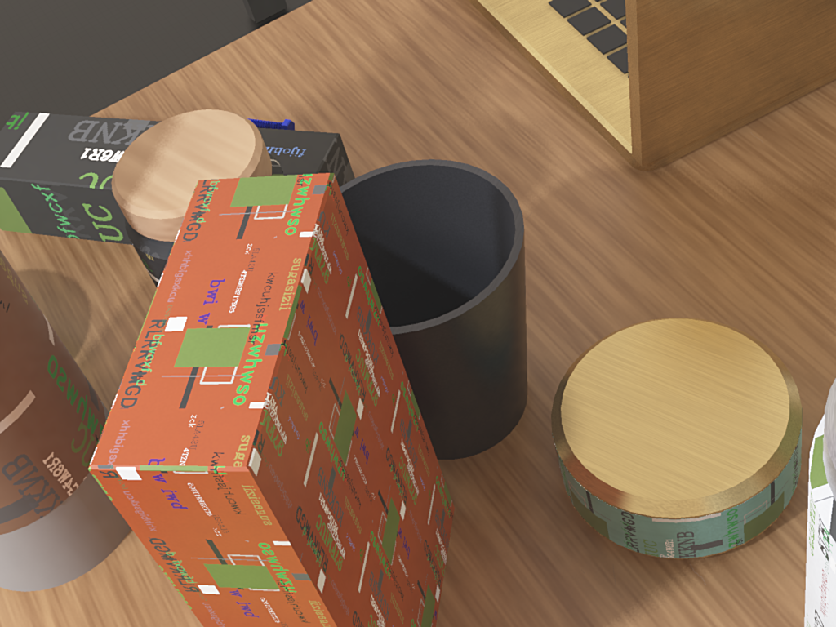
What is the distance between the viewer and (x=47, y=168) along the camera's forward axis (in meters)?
0.586

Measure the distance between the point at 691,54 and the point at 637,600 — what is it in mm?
223

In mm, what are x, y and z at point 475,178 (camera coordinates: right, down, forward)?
(21, -48, 444)

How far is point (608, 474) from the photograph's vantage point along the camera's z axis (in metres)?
0.415

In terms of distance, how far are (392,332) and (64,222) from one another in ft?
0.857

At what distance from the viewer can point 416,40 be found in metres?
0.656

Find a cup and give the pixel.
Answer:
(437,269)

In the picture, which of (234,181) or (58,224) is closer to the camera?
(234,181)

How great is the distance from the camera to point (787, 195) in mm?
527

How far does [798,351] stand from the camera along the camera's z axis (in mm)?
474

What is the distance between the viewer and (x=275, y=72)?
66.4 cm

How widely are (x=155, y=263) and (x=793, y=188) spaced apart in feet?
0.886

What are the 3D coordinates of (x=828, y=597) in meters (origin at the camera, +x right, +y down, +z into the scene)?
(0.098, 0.068, 0.298)

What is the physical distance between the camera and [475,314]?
40.6 centimetres

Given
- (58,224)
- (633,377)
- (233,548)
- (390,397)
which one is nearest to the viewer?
(233,548)

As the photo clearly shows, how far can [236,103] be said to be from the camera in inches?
25.73

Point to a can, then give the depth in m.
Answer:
(678, 437), 0.419 m

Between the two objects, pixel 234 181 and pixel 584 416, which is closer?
pixel 234 181

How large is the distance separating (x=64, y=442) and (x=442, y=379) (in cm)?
13.7
